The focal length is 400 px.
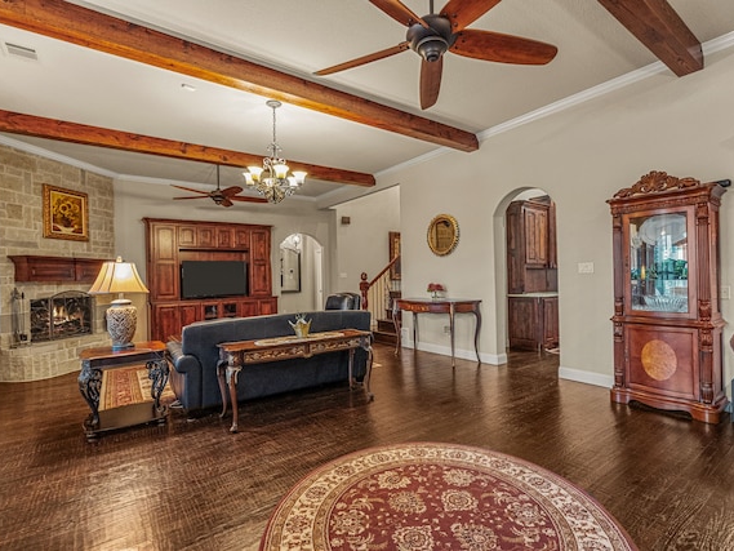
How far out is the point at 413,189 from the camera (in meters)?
6.45

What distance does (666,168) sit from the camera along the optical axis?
11.8 ft

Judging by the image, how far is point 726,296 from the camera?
10.6 feet

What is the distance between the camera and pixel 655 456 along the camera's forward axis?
255cm

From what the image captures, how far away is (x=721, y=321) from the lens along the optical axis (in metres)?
3.20

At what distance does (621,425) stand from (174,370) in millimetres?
3840

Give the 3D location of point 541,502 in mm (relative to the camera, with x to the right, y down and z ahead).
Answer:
(906, 1179, 2063)

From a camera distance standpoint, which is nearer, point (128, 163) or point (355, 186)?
point (128, 163)

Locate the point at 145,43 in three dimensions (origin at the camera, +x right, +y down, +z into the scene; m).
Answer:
(-1.58, -1.66, 2.92)

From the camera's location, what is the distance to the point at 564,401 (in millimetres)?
3659

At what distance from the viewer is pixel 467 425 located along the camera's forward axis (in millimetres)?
3183

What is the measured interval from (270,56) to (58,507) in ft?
11.2

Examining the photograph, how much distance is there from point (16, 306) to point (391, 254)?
6.87 m

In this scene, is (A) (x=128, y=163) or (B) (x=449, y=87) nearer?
(B) (x=449, y=87)

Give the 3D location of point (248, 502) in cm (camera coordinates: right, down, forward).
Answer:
(-64, 122, 219)

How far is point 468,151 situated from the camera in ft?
17.7

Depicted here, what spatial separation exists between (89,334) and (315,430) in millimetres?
4707

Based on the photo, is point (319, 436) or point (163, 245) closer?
point (319, 436)

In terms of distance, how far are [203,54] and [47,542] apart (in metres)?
3.22

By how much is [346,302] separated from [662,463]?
4143mm

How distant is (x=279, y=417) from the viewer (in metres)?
3.50

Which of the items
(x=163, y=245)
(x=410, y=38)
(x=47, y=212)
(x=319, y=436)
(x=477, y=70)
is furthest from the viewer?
(x=163, y=245)

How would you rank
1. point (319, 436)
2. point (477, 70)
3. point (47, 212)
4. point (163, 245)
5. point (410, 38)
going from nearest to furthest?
1. point (410, 38)
2. point (319, 436)
3. point (477, 70)
4. point (47, 212)
5. point (163, 245)
